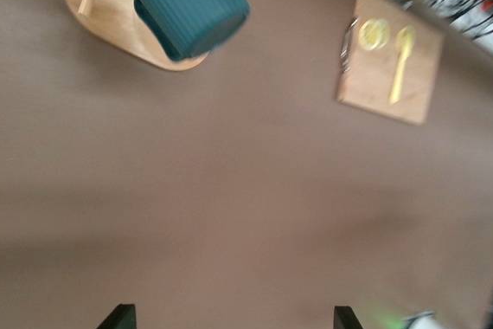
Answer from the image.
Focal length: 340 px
Depth-wise, along the approach, the cup at (191, 9) lies in front of the fingers by 11.7cm.
For the TCP to aim directly at the cup at (191, 9), the required in-plane correction is 4.2cm to the left and 19.2cm up.
